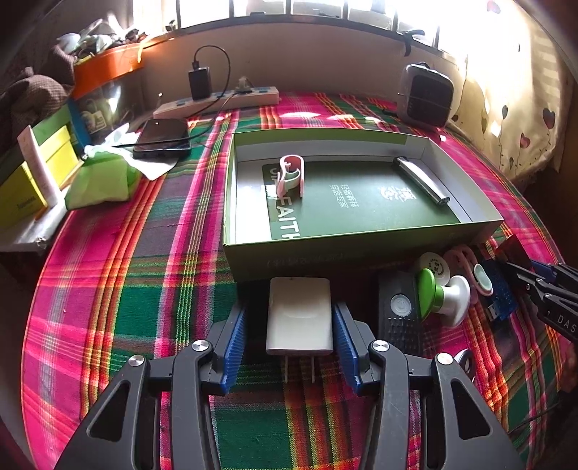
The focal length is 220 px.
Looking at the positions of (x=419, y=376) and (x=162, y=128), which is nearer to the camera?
(x=419, y=376)

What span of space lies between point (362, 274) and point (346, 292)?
0.02m

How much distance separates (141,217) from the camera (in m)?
0.17

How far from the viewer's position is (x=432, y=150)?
0.22 metres

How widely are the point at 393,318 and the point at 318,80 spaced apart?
575 mm

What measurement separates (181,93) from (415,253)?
630mm

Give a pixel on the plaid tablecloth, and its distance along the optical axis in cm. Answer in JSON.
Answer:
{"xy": [126, 289], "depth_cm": 12.9}

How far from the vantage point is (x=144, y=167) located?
0.594 feet

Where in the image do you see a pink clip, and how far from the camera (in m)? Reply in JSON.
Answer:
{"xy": [292, 174], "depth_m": 0.186}

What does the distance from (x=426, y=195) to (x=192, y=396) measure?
0.25 meters

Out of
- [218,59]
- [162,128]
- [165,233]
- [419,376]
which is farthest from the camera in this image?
[218,59]

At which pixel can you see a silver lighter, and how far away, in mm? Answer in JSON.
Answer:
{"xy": [423, 179], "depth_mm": 197}

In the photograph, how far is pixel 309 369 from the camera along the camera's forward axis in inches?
4.13

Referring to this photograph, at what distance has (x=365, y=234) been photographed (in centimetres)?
11.4

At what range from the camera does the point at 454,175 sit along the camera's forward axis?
193 mm

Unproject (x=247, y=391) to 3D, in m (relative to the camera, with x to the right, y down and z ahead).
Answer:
(-0.021, 0.076, 0.097)

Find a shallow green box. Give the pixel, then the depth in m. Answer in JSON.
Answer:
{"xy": [361, 249], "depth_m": 0.124}

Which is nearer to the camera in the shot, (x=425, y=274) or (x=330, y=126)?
(x=425, y=274)

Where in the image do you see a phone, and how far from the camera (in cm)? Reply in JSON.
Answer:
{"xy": [161, 136], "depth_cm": 23.8}

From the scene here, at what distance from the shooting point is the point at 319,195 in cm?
18.7

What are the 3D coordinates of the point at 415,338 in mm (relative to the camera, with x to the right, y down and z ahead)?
(65, 47, 93)

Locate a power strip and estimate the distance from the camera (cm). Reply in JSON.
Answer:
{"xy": [220, 101], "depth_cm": 34.5}

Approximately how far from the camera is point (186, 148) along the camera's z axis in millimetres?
230
